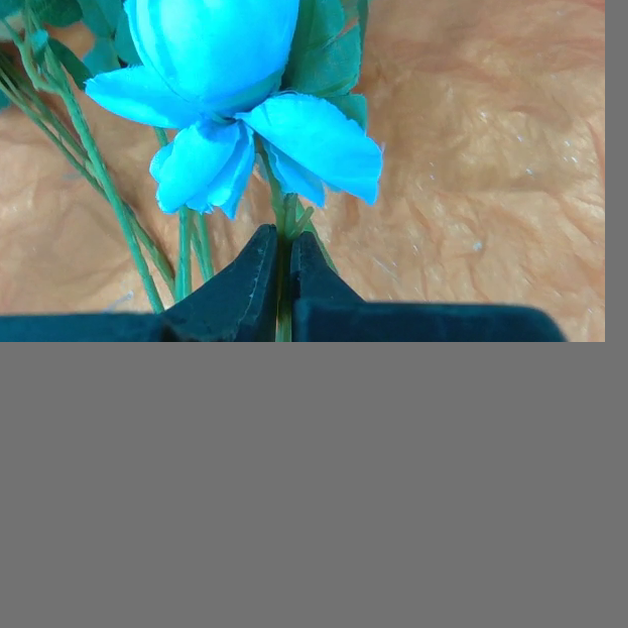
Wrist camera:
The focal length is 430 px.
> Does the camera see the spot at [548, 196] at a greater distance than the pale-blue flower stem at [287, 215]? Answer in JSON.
{"value": true}
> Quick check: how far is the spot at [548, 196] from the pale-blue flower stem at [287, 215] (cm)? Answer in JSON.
{"value_cm": 14.3}
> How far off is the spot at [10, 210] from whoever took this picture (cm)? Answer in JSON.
{"value_cm": 29.3}
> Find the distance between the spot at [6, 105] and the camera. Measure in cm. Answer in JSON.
{"value_cm": 29.2}
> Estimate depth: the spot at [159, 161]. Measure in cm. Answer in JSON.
{"value_cm": 11.4}
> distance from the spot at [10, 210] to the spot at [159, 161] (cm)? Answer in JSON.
{"value_cm": 24.4}
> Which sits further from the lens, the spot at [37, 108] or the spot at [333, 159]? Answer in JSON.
{"value": "spot at [37, 108]"}
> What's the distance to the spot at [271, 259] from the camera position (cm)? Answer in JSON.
{"value_cm": 10.9}
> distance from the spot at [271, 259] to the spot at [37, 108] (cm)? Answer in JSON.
{"value_cm": 24.7}
